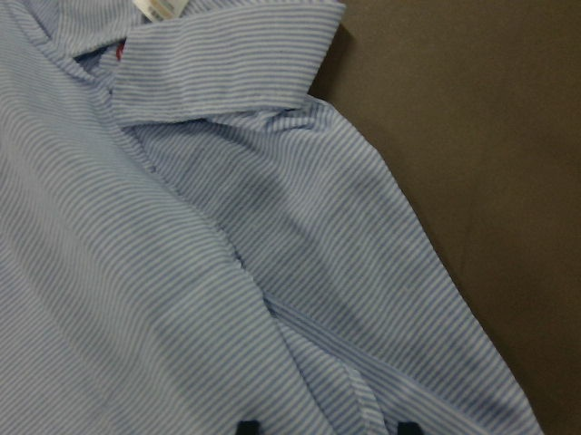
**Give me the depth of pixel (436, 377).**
approximately 158 millimetres

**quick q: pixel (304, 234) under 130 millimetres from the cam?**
no

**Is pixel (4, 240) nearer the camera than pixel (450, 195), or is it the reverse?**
pixel (450, 195)

